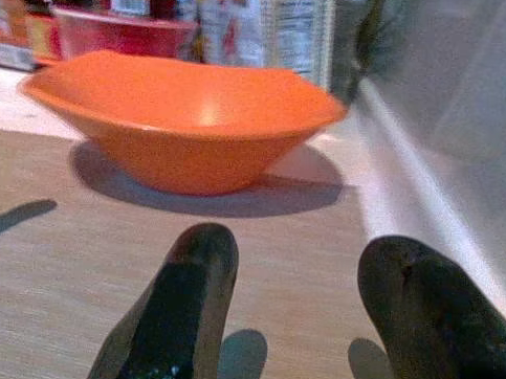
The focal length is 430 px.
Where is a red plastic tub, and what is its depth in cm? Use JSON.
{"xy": [95, 30], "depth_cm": 35.1}
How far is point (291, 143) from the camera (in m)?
0.213
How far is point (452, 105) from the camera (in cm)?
22.4
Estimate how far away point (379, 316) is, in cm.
9.9
